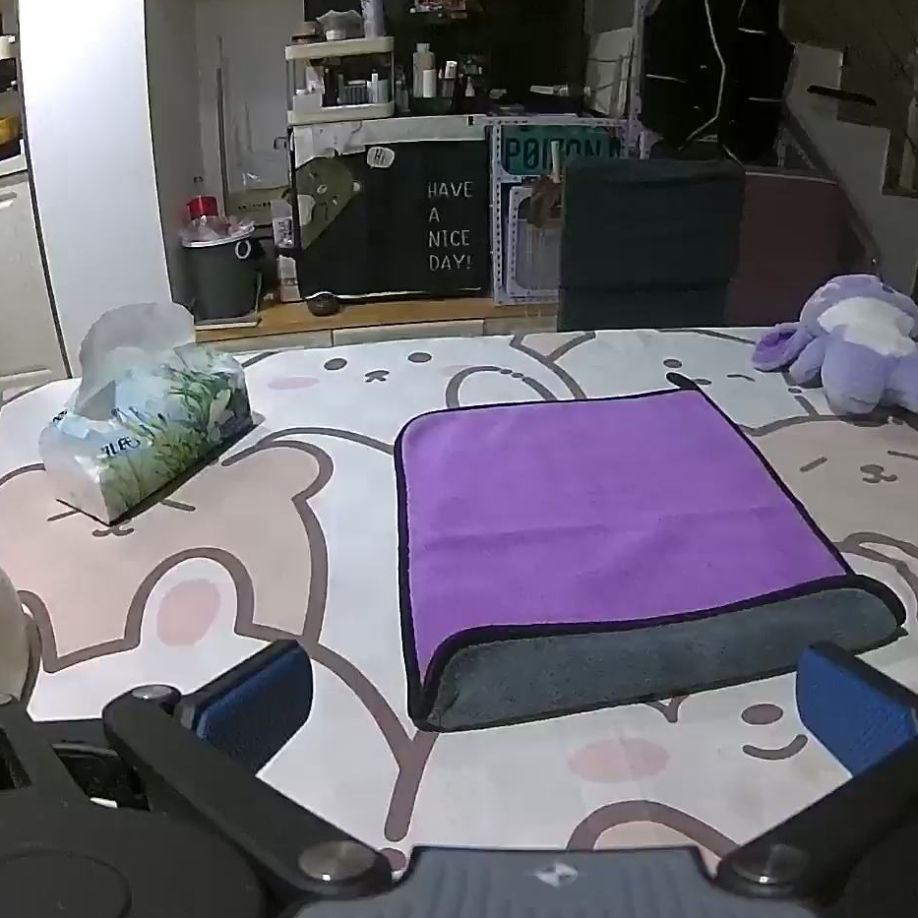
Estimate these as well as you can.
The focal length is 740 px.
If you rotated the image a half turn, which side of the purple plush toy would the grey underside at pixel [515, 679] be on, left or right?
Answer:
right
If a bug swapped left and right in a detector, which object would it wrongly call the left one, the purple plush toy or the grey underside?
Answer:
the purple plush toy
